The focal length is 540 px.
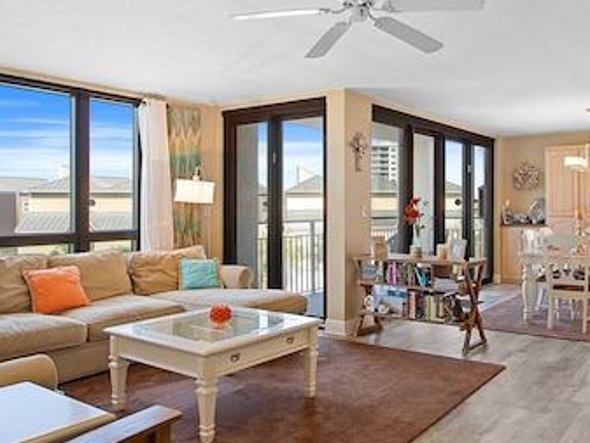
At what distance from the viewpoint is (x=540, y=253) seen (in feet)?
17.5

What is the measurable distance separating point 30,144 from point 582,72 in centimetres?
492

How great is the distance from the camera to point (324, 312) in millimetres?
5561

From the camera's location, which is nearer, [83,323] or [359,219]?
[83,323]

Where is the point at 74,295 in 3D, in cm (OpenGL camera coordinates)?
(-168, -57, -449)

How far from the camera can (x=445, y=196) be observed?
708 cm

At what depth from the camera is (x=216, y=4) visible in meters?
3.14

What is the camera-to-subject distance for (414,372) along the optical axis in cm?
393

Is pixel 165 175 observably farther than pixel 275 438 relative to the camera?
Yes

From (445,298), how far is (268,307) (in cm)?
160

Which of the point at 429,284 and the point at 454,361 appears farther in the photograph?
the point at 429,284

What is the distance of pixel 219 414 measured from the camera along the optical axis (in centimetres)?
334

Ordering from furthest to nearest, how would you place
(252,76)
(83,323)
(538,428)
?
(252,76) > (83,323) > (538,428)

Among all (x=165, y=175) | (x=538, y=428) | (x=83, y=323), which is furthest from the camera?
(x=165, y=175)

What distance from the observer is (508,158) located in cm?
851

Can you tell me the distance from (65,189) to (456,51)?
3787 mm

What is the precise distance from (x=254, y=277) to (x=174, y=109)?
206 centimetres

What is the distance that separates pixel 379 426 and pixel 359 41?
2.52 m

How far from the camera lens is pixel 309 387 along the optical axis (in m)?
3.52

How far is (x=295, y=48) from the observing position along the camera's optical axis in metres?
3.95

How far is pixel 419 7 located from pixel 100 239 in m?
4.14

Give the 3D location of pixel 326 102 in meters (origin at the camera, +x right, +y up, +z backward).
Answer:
(0.33, 1.19, -5.35)

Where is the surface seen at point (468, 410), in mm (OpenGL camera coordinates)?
(1063, -1155, -3169)
